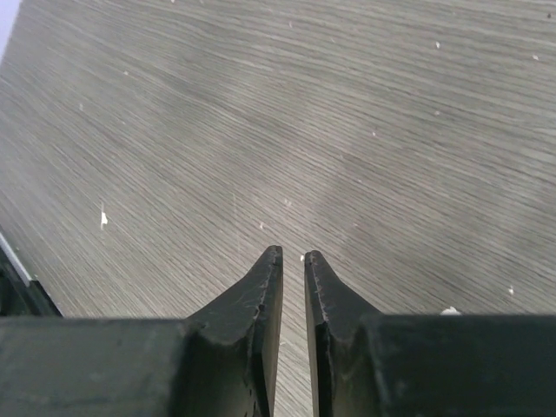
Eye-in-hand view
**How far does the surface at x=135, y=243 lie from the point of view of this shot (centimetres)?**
about 29.8 centimetres

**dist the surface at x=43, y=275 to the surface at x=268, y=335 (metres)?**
about 0.357 metres

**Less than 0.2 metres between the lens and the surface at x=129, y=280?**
no

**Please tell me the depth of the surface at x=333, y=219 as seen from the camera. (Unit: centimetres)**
about 20.4 centimetres

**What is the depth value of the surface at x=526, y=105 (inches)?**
about 6.2 inches

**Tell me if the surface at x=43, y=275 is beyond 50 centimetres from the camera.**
no

